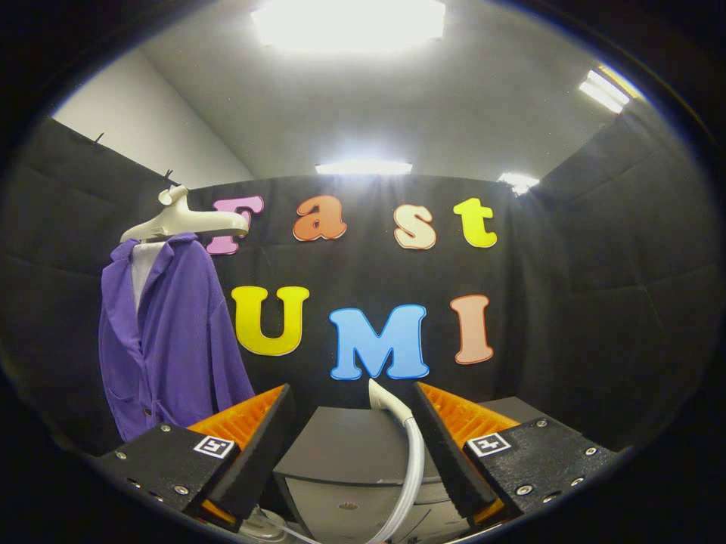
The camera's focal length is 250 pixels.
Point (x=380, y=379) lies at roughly 31.3 inches from the camera.
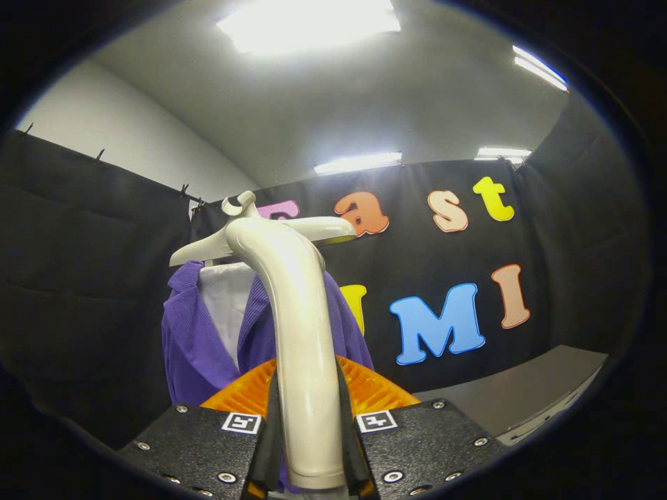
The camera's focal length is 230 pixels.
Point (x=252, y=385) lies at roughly 3.4 inches from the camera.
